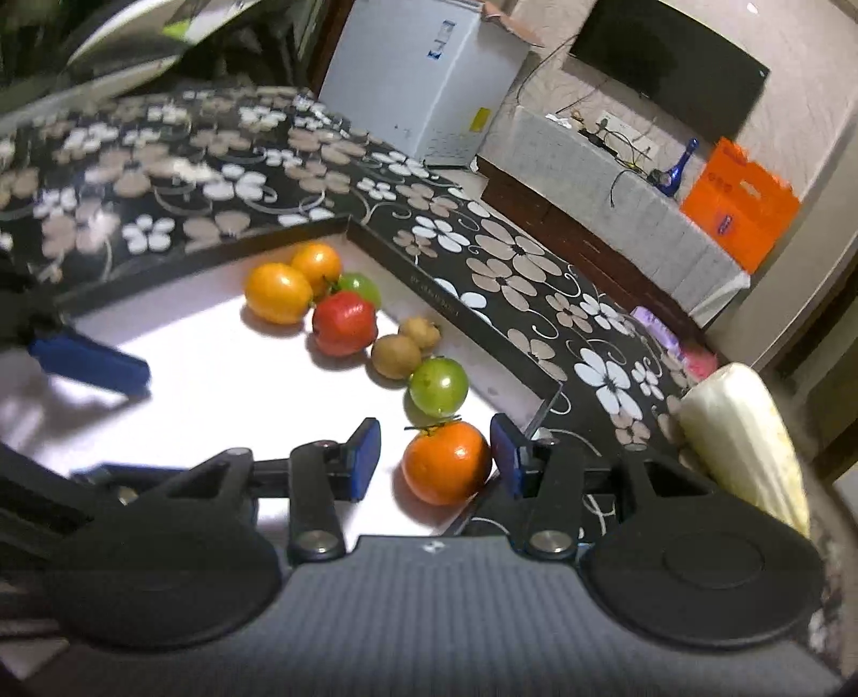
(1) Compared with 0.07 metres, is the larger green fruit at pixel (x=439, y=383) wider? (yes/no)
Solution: No
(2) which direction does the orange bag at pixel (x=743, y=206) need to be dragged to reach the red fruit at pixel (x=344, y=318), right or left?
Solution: left
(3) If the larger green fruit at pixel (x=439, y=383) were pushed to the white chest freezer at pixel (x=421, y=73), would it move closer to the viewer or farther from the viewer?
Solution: farther
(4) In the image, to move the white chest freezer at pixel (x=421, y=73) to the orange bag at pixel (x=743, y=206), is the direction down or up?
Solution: down
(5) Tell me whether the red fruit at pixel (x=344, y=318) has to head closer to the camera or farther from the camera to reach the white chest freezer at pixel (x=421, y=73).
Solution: farther
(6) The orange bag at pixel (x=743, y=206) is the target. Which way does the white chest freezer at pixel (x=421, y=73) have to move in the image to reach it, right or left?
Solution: right
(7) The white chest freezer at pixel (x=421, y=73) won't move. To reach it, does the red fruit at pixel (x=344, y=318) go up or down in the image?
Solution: up
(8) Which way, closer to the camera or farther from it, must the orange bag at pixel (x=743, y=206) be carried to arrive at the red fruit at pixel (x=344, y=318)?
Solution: closer
